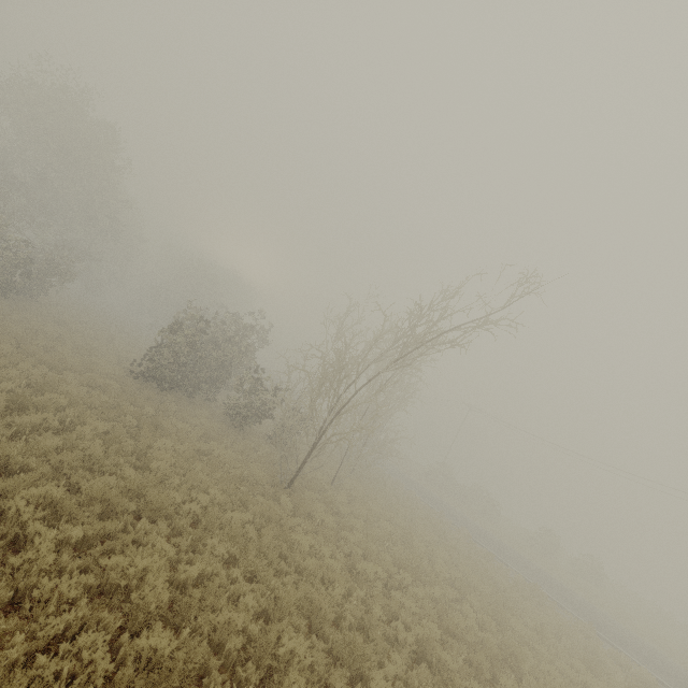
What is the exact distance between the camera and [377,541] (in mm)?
13883

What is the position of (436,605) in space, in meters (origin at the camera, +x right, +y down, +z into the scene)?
(2.89, 8.14, 10.70)

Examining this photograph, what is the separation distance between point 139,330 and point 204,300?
9187 mm

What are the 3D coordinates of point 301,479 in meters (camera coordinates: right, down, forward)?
(-2.05, 6.55, 16.58)

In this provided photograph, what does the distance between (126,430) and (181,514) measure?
5.10m

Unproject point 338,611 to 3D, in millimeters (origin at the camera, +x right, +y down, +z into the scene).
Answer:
(-140, 6340, 8164)

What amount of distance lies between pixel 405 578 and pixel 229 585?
6509 millimetres

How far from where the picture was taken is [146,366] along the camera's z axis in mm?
18359

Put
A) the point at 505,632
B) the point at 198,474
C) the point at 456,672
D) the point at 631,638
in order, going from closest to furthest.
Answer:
the point at 456,672, the point at 198,474, the point at 505,632, the point at 631,638

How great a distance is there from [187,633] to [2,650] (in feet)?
7.85

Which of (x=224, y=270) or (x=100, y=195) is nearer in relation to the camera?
(x=100, y=195)

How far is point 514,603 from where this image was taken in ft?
49.8

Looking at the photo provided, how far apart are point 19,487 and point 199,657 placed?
4494 mm

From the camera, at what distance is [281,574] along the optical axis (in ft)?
28.7

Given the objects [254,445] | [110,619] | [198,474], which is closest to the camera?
[110,619]

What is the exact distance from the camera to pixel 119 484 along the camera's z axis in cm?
855

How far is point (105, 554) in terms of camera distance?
6.12 m

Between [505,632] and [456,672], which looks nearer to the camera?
[456,672]

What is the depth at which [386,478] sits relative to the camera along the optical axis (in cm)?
2903

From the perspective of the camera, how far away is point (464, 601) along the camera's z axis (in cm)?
1243

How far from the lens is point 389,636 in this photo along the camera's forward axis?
832cm

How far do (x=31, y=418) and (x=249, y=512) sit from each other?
633 cm

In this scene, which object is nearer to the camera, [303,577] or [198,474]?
[303,577]
